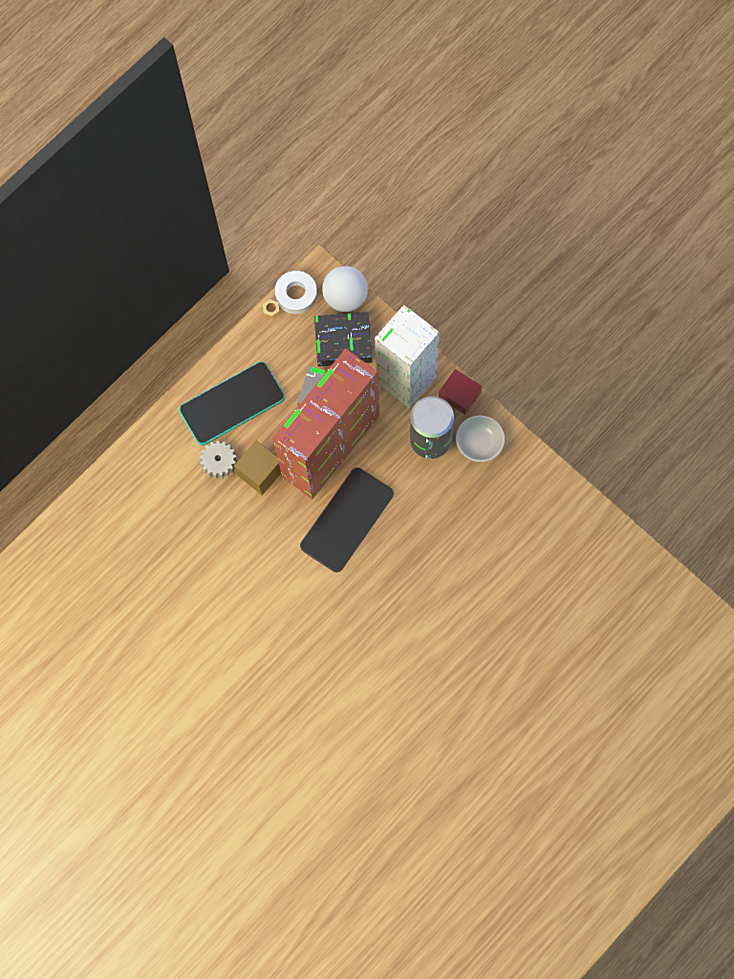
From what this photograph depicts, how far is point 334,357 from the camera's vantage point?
265.9cm

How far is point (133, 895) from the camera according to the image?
2.468 m

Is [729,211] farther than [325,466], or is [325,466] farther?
[729,211]

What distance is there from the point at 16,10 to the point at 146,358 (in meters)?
0.853

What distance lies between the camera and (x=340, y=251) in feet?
11.215

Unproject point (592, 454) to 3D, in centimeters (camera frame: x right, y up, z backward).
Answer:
(44.5, 6.9, -329.3)

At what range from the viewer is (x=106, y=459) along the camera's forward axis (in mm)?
2649

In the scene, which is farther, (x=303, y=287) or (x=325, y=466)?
(x=303, y=287)

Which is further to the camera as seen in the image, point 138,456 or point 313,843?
point 138,456

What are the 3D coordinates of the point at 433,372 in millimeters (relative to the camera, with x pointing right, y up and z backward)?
(105, 185, -2632)

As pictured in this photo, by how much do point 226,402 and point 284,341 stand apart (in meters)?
0.139

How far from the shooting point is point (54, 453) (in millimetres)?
3314

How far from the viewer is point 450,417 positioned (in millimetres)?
2529

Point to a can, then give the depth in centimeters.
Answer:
[431, 427], 252.5 centimeters

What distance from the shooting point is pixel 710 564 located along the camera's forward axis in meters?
3.229

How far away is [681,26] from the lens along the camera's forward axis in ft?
11.622

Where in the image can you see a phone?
(346, 519)

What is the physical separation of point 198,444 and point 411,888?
765mm

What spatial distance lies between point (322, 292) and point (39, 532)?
0.597 m
